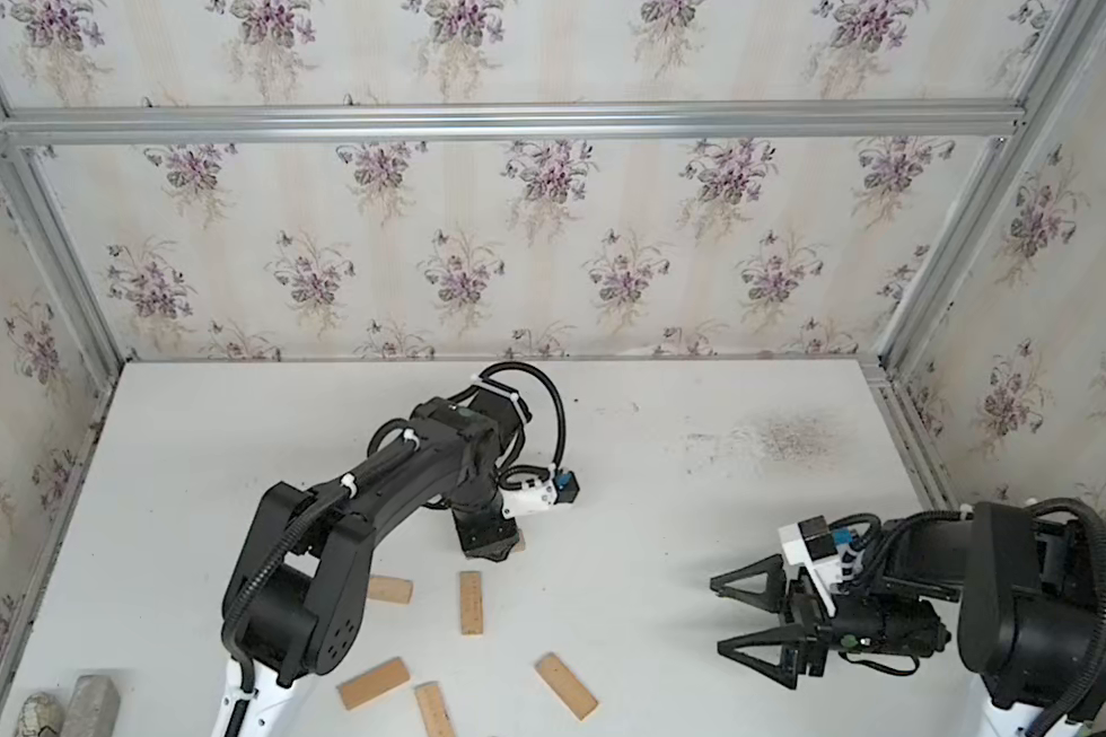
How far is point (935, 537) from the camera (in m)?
0.724
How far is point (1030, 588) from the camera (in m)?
0.560
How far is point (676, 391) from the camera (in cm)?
122.1
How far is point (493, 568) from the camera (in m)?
0.996
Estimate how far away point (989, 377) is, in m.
1.075
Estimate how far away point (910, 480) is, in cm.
110.8
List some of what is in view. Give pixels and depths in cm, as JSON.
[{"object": "wooden block", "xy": [563, 681], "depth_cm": 91.3}, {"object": "wooden block", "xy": [439, 728], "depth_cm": 87.3}]
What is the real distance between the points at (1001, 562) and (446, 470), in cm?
43.2
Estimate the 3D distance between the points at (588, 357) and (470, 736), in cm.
61.8
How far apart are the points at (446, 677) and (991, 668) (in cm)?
53.8
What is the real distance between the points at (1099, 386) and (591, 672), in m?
0.640
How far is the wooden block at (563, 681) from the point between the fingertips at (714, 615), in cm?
18.5
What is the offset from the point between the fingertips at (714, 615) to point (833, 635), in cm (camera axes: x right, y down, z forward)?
9.6, 0.7, -6.0
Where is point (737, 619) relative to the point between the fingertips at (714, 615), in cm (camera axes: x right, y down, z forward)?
6.1, 3.0, 12.2
